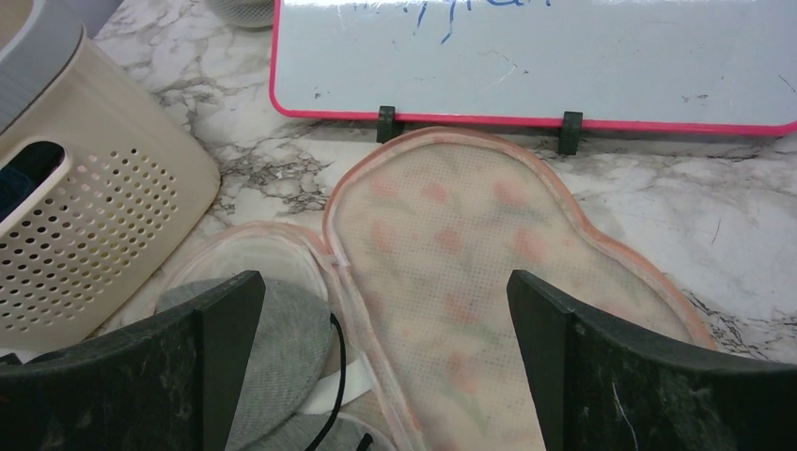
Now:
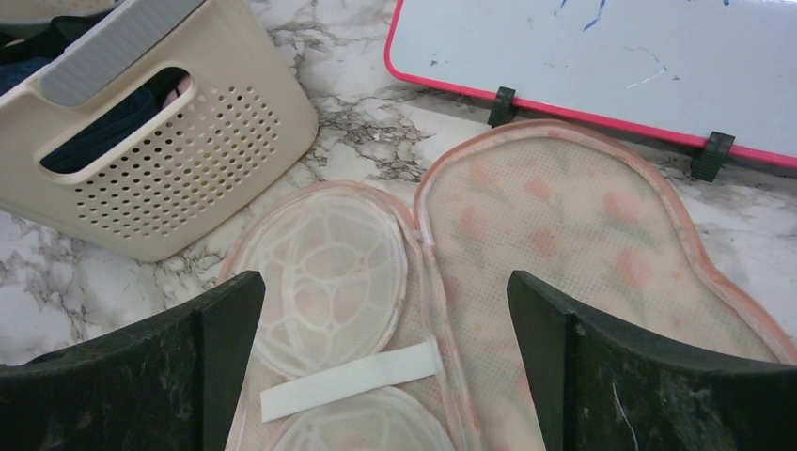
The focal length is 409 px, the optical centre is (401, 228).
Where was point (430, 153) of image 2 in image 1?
[332, 180]
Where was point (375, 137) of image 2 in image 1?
[278, 175]
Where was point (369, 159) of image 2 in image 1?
[276, 197]
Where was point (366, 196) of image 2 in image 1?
[275, 233]
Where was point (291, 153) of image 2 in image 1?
[196, 207]
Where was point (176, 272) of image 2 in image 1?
hidden
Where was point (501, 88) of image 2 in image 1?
[381, 107]
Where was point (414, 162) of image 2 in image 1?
[318, 191]
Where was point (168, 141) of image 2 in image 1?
[52, 218]
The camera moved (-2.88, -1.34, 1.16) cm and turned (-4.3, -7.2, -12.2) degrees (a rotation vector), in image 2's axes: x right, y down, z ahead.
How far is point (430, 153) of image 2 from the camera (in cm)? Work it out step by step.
Same point in image 1: (332, 180)
Lens distortion: small
Corrected for the turn = (332, 180) rotated by (4.3, 7.2, 12.2) degrees = (398, 141)
Disparity in x = 398 - 430 = -32 px
Pixels from centre = 398 - 401 = -3 px
Depth = (focal length * move right - pixels from centre * move ahead) / disparity = (409 * (-2.88) - (-3) * 1.16) / (-32) = (-1177.92 - (-3.48)) / (-32) = -1174.44 / (-32) = 36.7 cm
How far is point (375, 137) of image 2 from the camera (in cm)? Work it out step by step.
Same point in image 1: (278, 175)
Lens distortion: small
Corrected for the turn = (278, 175) rotated by (4.3, 7.2, 12.2) degrees = (347, 126)
Disparity in x = 347 - 375 = -28 px
Pixels from centre = 347 - 401 = -54 px
Depth = (focal length * move right - pixels from centre * move ahead) / disparity = (409 * (-2.88) - (-54) * 1.16) / (-28) = (-1177.92 - (-62.64)) / (-28) = -1115.28 / (-28) = 39.8 cm
